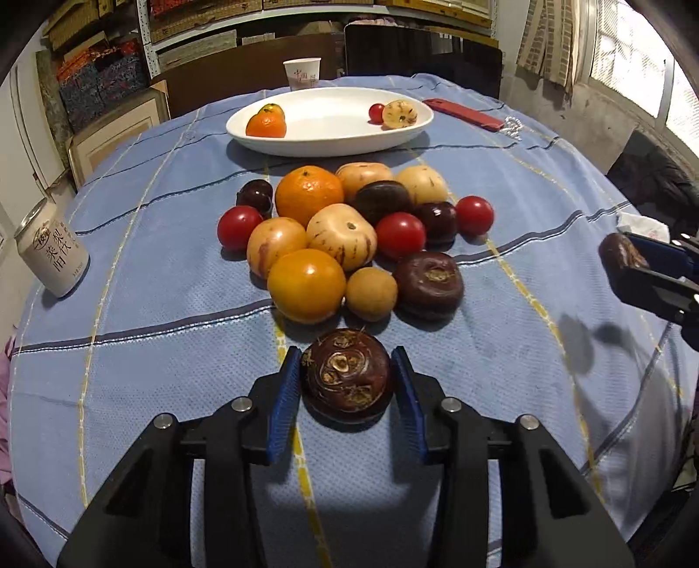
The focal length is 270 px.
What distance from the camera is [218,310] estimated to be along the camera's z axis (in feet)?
0.49

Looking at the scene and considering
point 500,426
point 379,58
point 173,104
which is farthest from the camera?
point 379,58

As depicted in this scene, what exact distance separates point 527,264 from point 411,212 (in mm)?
97

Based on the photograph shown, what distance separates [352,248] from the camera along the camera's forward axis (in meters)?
0.14

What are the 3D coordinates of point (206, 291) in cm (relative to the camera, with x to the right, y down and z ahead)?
(-9.0, 0.2, 15.8)

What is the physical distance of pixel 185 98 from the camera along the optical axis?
2.768ft

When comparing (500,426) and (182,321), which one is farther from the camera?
(182,321)

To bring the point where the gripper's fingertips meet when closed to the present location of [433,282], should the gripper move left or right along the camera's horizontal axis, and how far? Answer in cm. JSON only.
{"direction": "right", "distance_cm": 4.6}

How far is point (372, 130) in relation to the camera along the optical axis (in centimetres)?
28.7

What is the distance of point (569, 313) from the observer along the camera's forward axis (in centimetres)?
13.8

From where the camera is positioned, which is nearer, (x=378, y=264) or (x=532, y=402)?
(x=532, y=402)

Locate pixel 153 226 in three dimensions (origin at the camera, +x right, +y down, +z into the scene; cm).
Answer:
(-18.1, -5.8, 20.3)

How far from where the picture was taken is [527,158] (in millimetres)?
275

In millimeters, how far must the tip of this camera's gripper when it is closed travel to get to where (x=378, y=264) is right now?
66

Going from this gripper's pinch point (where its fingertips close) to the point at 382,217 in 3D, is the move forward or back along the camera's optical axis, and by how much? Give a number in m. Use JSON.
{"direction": "forward", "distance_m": 0.030}

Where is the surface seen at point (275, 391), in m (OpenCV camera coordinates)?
(-0.025, 0.036, 0.087)

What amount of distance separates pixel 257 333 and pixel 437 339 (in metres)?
0.10

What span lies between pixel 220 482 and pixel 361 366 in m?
0.07

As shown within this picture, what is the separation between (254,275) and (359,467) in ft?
0.42

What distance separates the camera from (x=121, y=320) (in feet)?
0.47

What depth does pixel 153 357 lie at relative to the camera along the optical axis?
5.11 inches

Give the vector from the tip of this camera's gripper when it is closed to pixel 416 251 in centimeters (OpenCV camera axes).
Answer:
(4.2, -5.6, 2.2)

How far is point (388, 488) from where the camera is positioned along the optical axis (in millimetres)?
92

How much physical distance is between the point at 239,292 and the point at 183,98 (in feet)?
4.28

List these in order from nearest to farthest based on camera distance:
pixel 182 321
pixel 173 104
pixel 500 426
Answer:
pixel 500 426 → pixel 182 321 → pixel 173 104

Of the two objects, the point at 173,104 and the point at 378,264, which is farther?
the point at 173,104

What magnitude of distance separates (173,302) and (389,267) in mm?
146
